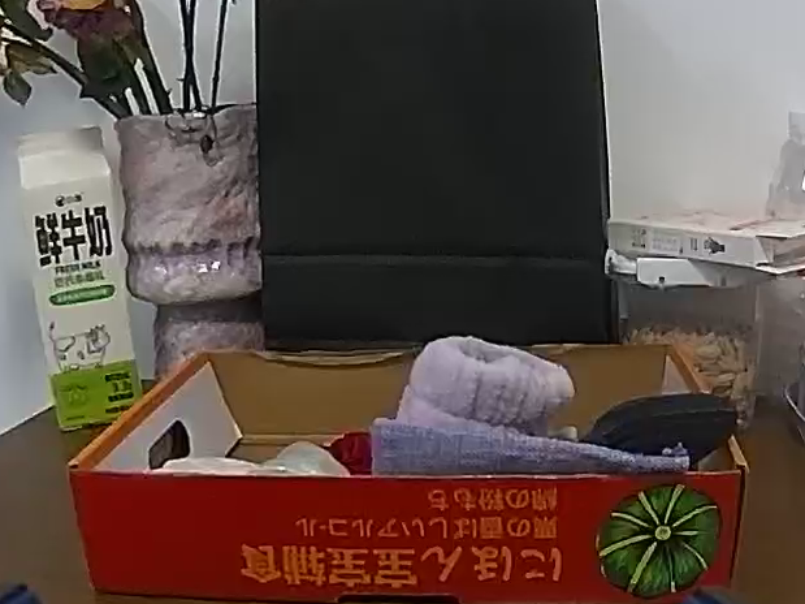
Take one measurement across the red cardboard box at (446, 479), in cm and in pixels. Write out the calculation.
Real size ≈ 32.0 cm
Endpoints: (70, 473), (744, 484)
Apparent size = √((744 - 70)² + (484 - 473)²) = 674 px
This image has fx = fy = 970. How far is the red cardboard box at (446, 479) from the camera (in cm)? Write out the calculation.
Depth = focal length × real size / apparent size = 970 × 32.0 / 674 = 46.1 cm
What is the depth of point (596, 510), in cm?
42.4
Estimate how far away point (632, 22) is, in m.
0.690
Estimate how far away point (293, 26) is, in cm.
66.4
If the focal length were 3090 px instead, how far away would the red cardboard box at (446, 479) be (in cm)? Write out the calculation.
Depth = focal length × real size / apparent size = 3090 × 32.0 / 674 = 146.7 cm
